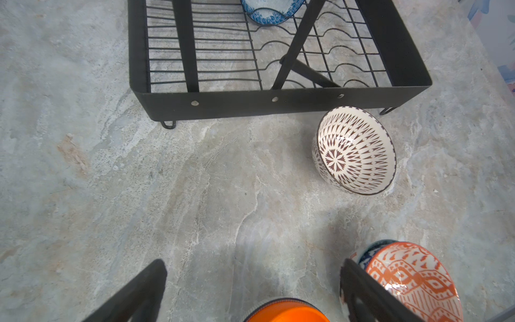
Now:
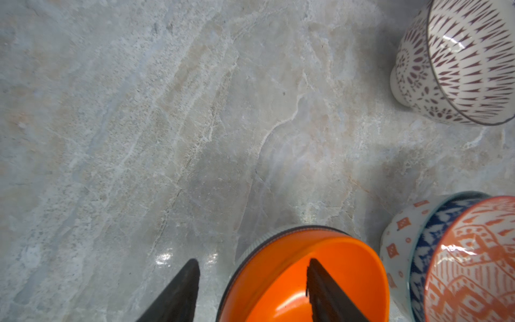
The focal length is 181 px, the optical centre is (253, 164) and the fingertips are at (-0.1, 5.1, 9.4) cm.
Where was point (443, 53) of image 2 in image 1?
[344, 142]
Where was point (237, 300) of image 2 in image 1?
out of view
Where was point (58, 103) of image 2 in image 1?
[85, 246]
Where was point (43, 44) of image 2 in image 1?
[75, 207]
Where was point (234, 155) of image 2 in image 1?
[217, 249]
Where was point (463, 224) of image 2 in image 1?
[391, 261]
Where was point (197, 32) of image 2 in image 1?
[179, 169]
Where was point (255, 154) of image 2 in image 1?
[232, 244]
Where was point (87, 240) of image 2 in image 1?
out of view
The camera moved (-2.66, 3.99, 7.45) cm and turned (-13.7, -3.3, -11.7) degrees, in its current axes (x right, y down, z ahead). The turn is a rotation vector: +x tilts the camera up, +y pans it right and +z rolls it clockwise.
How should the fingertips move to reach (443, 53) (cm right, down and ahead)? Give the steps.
In image 1: (344, 142)
Lens distortion: small
With the camera's turn undone = (344, 142) rotated by (13.7, 3.3, 11.7) degrees = (370, 117)
Parallax in x = 370 - 443 = -73 px
Pixels from centre = 370 - 253 = 117 px
Depth = (focal length * move right - pixels from centre * move ahead) / parallax = (181 * (-2.66) - 117 * 7.45) / (-73) = (-481.46 - 871.65) / (-73) = -1353.11 / (-73) = 18.5 cm
Right of the camera ≈ 19.5 cm
Down from the camera ≈ -10.7 cm
Offset = (right, down, depth) - fingertips = (19.5, -10.7, 18.5) - (-0.1, 5.1, 9.4) = (19.6, -15.8, 9.1) cm
Between the fingers? no
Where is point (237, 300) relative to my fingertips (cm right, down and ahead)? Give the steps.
In image 1: out of view, so can't triangulate
Depth ≈ 8.9 cm
Right of the camera ≈ -0.8 cm
Down from the camera ≈ 6.2 cm
Offset = (right, down, depth) - fingertips = (-0.8, 6.2, 8.9) - (-0.1, 5.1, 9.4) = (-0.7, 1.1, -0.5) cm
Between the fingers? yes
